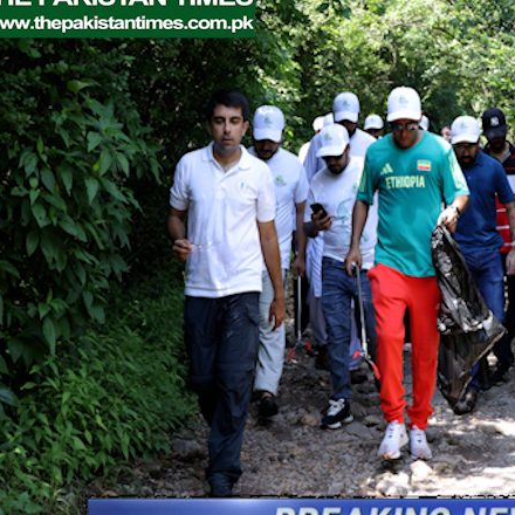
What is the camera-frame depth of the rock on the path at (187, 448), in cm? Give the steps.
Edge pixels: (172, 450), (205, 450)
True size across the view ≈ 20.0 cm
Size in pixels = 205 − 172 = 33 px
Focal length ≈ 1040 px
Distance = focal length × true size ÷ size in pixels = 1040 × 20.0 ÷ 33 = 630.3 cm
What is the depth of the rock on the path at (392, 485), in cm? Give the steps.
Edge pixels: (374, 487), (410, 487)
True size across the view ≈ 21.0 cm
Size in pixels = 410 − 374 = 36 px
Distance = focal length × true size ÷ size in pixels = 1040 × 21.0 ÷ 36 = 606.7 cm
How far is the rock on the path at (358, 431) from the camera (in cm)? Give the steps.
Edge pixels: (346, 425), (373, 438)
True size across the view ≈ 20.5 cm
Size in pixels = √((373 − 346)² + (438 − 425)²) = 30 px
Distance = focal length × true size ÷ size in pixels = 1040 × 20.5 ÷ 30 = 710.7 cm
